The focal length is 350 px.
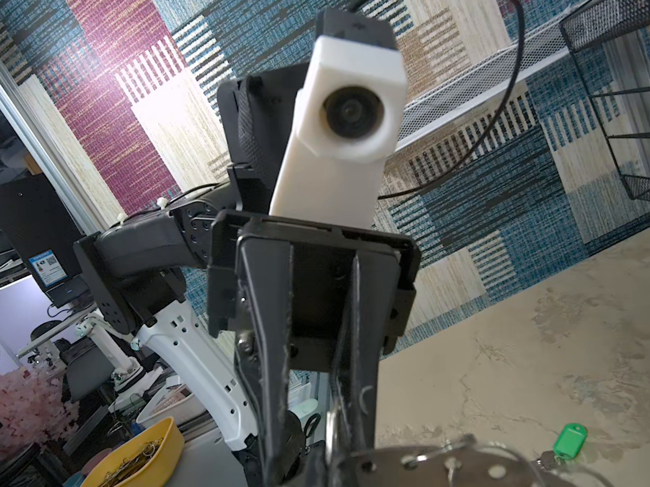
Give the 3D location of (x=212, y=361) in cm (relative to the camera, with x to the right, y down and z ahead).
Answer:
(-14.7, 14.5, 46.1)

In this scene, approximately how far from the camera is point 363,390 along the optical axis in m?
0.105

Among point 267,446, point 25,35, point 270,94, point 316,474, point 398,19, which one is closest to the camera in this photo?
point 316,474

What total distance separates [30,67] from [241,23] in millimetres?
424

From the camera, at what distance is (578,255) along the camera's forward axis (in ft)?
2.358

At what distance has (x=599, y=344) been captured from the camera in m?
0.482

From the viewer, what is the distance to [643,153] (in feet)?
2.082

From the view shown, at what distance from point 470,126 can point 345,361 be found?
0.659 m

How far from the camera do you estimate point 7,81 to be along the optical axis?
696 millimetres

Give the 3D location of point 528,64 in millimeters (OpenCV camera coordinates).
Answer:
(346, -286, 600)

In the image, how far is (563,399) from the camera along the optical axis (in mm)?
442

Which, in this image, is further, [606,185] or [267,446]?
[606,185]

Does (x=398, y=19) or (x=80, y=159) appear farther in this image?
(x=80, y=159)

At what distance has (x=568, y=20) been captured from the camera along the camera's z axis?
1.699ft

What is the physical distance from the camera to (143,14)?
65.3 cm

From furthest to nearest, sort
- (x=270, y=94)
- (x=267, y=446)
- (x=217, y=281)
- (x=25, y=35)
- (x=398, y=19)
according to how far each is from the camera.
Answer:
(x=25, y=35), (x=398, y=19), (x=270, y=94), (x=217, y=281), (x=267, y=446)

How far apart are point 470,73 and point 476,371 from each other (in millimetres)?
469

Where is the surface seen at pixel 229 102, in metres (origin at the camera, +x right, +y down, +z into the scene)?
(-0.061, -0.083, 0.225)

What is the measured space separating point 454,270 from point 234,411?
50.9 cm

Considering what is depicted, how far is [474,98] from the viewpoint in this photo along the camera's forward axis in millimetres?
607

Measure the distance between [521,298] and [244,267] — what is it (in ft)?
2.141

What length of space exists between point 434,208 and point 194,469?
0.714 metres

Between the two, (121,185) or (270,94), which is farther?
(121,185)
